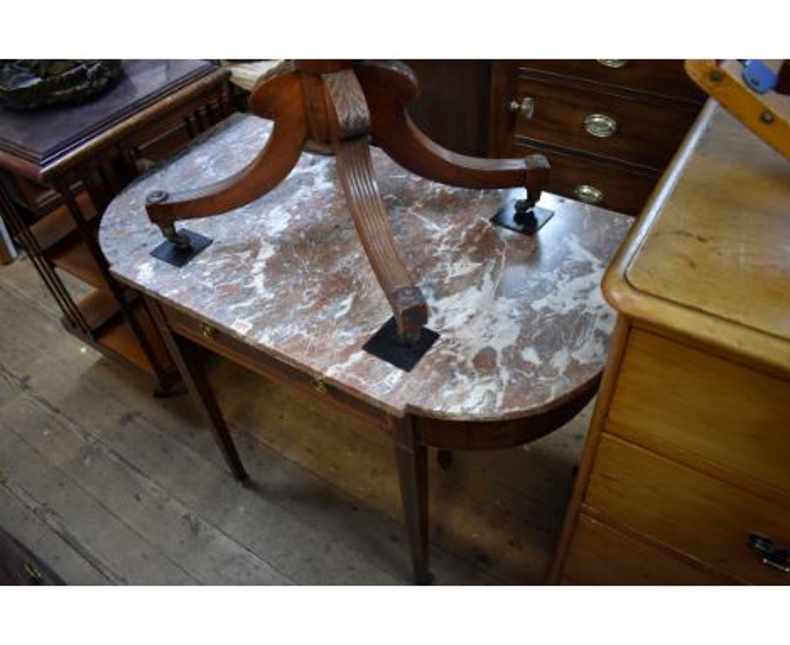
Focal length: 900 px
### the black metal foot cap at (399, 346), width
0.09 metres

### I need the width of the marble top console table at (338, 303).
0.95 metres

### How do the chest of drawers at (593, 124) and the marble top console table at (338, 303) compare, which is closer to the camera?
the marble top console table

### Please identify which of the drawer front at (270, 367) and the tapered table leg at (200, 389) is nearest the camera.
the drawer front

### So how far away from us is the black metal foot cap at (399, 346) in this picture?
1.55 metres

